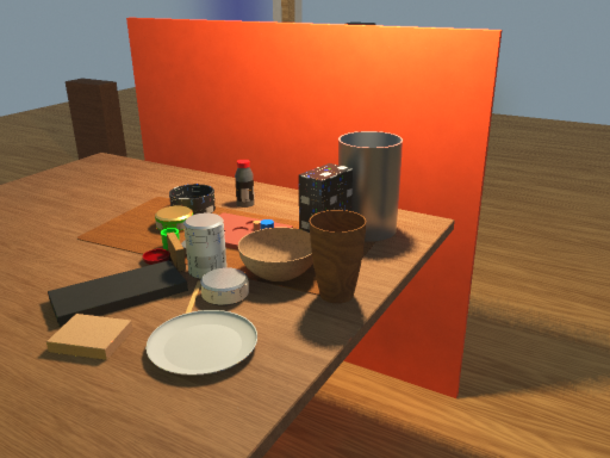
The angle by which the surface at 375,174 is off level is 90 deg.
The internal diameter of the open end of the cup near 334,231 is 3.6 inches.
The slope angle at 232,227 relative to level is 4 deg.
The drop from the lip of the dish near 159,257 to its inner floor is 0.3 inches.
